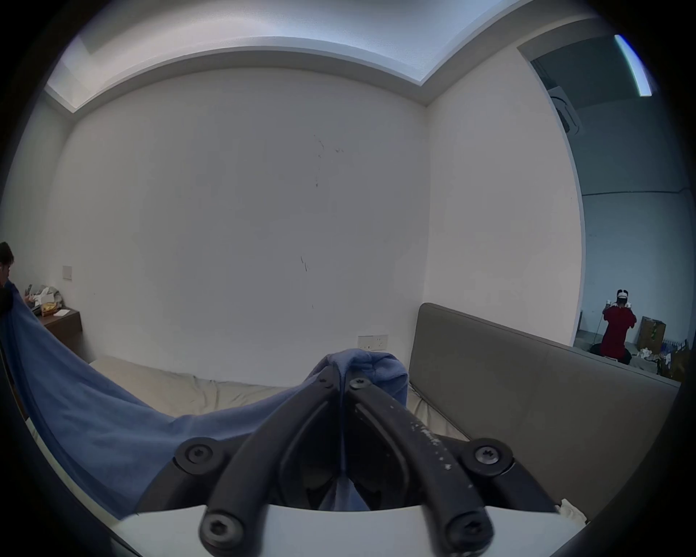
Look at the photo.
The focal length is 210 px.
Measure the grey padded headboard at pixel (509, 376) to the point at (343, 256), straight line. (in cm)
Roughly 87 centimeters.
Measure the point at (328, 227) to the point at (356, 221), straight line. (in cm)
Roughly 15 centimeters.
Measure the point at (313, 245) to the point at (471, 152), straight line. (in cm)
Roughly 92 centimeters.
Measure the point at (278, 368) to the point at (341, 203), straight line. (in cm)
Roughly 89 centimeters.
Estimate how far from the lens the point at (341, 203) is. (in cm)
Roughly 97 centimeters.
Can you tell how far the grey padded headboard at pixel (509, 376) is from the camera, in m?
Roughly 0.50 meters.
